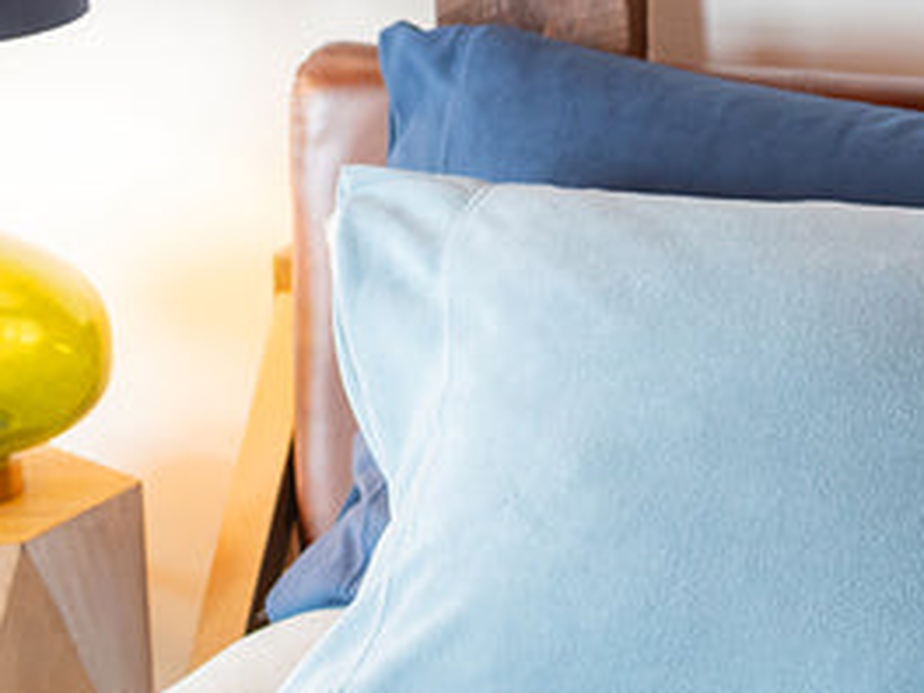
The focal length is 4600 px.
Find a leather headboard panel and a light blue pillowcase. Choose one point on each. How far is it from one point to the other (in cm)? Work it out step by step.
Leather headboard panel: pixel (313, 197), depth ≈ 348.7 cm
Light blue pillowcase: pixel (722, 516), depth ≈ 289.3 cm
Offset in the image plane ≈ 42.8 cm
Depth offset = 348.7 − 289.3 = 59.4 cm
Straight-line distance = √(offset in the image plane² + depth offset²) = √(42.8² + 59.4²) = 73.2 cm
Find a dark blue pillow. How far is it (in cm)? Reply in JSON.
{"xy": [754, 162], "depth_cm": 321.2}
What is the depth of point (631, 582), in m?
2.90
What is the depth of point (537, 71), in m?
3.27
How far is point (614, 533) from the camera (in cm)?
290.0
